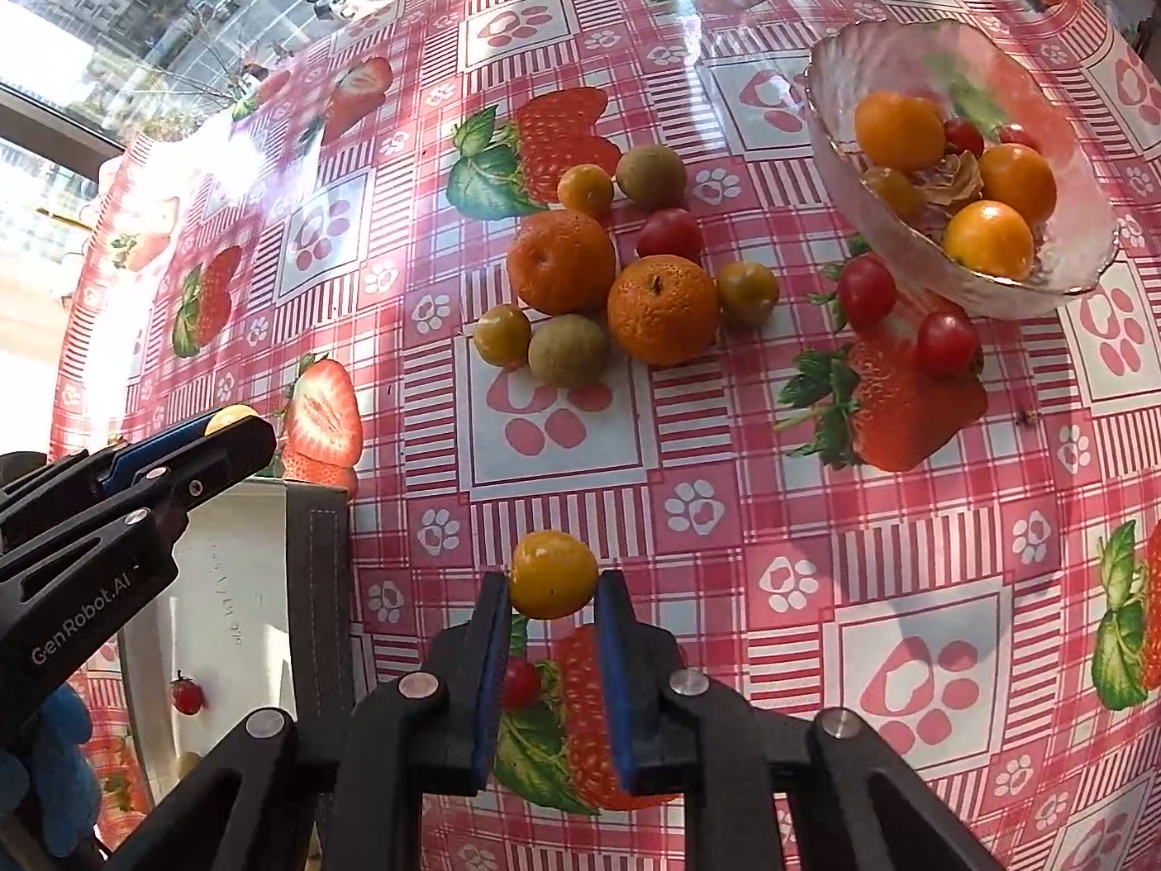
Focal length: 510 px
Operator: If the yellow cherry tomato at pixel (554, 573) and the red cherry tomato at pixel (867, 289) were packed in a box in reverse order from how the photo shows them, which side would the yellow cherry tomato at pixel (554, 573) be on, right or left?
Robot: right
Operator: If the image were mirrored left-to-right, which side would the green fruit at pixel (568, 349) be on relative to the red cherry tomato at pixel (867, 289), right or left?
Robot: right
